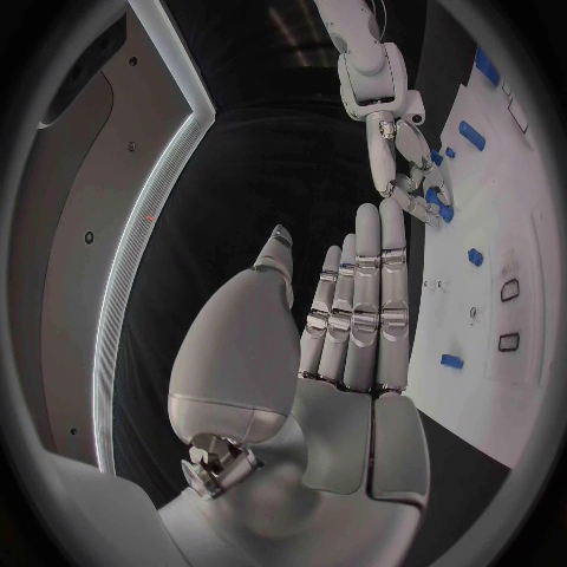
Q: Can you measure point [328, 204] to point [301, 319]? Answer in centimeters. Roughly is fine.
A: Estimated: 43 centimeters.
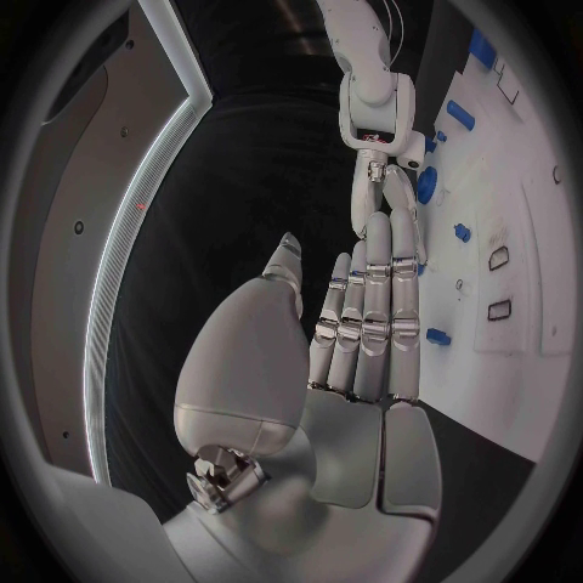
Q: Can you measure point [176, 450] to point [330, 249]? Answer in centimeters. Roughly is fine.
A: Estimated: 110 centimeters.
